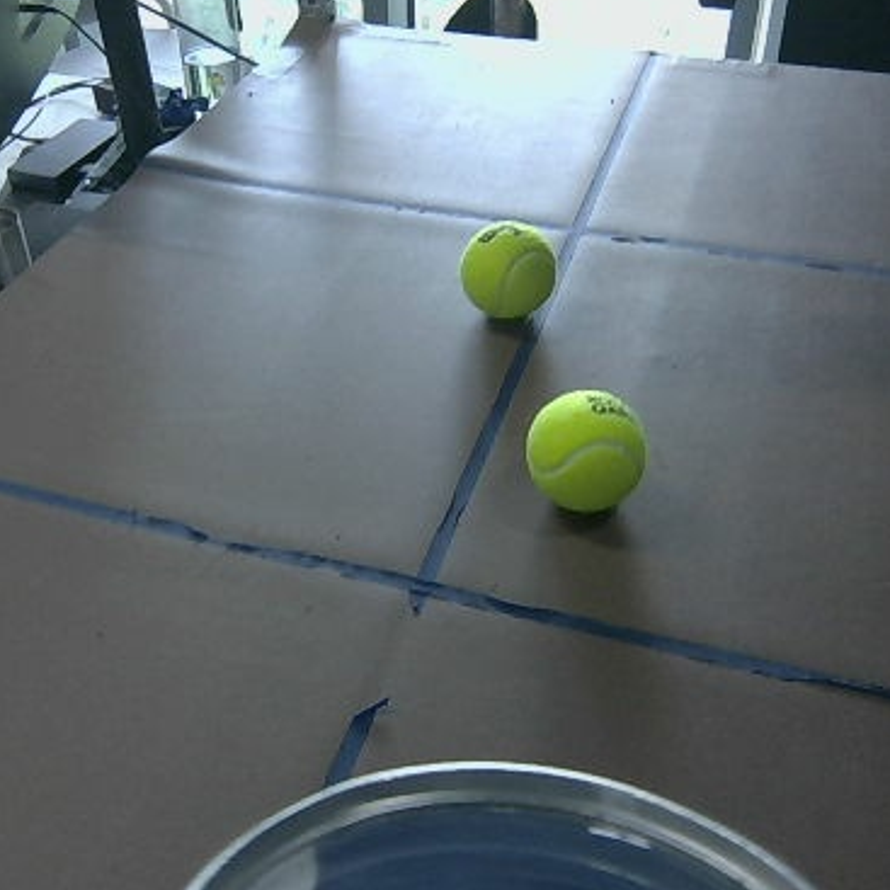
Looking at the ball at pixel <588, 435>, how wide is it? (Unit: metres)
It measures about 0.064 metres.

